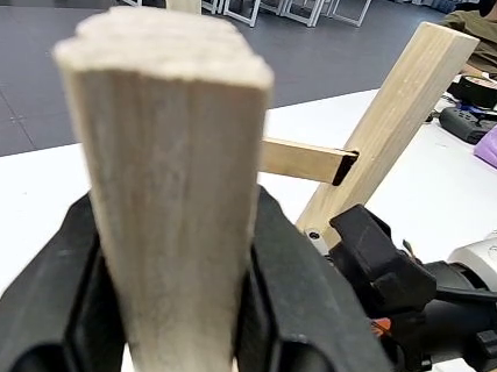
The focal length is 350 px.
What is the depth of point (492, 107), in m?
0.859
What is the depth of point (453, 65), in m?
0.206
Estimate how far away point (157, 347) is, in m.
0.072
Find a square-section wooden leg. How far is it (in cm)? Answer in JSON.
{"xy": [169, 177], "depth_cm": 5.2}
